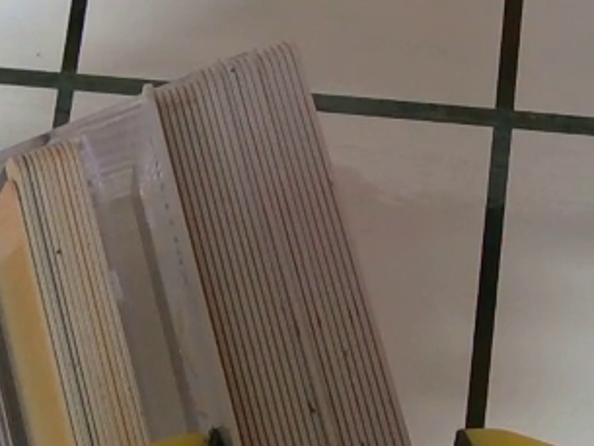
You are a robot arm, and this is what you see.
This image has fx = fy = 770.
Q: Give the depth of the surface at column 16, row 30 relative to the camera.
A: Close to 18.2 cm.
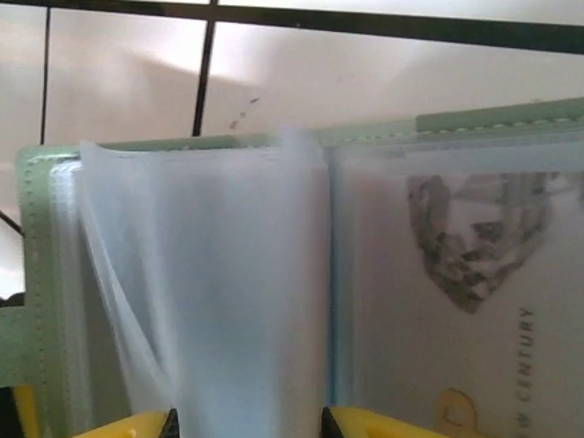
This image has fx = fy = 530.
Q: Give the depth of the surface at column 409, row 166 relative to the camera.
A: Close to 9.4 cm.
